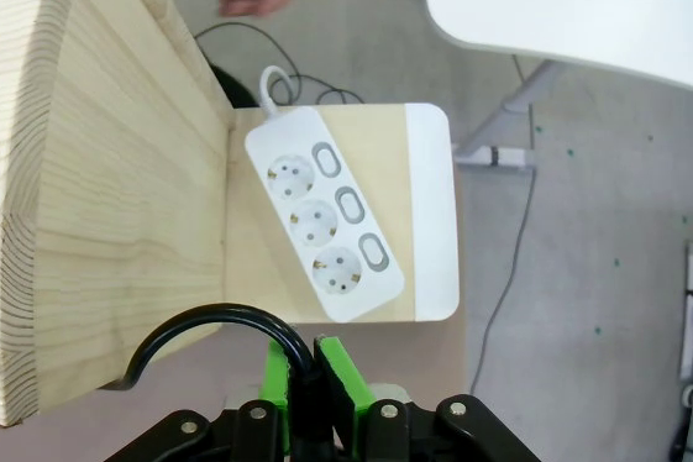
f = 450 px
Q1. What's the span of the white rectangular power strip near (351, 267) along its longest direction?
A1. Approx. 6.8 inches

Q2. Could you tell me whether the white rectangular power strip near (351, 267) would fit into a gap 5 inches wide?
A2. Yes

